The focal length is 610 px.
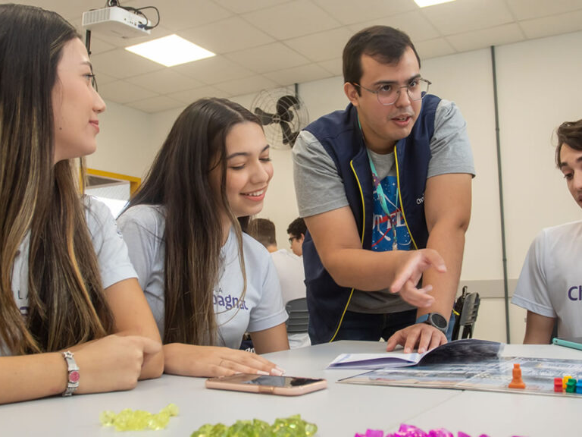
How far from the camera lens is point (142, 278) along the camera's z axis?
56.8 inches

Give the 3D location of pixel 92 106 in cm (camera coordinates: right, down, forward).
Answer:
(-38, -21, 117)

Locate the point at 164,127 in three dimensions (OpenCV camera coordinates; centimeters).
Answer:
(-133, -96, 645)

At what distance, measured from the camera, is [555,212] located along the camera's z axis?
14.6 feet

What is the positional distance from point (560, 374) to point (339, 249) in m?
0.78

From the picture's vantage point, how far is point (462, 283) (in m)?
4.73

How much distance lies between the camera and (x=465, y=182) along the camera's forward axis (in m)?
1.65

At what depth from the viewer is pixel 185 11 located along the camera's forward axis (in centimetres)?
405

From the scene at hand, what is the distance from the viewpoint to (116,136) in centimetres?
617

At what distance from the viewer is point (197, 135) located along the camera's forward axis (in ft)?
5.25

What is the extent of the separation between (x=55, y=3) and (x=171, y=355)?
137 inches

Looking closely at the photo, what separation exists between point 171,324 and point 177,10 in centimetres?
312

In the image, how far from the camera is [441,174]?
166cm

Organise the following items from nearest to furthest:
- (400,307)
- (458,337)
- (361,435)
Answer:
(361,435) → (400,307) → (458,337)

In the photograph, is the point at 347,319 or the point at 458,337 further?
the point at 458,337

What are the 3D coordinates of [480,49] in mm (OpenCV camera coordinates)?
(1524, -1353, 4840)

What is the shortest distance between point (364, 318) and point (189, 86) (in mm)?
4256

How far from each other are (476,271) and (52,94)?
13.5 ft

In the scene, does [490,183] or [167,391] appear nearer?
[167,391]

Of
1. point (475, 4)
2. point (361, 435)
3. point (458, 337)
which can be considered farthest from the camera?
point (475, 4)

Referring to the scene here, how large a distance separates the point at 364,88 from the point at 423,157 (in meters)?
0.25

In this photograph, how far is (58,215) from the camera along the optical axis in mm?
1114

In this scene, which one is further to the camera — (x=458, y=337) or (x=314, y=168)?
(x=458, y=337)
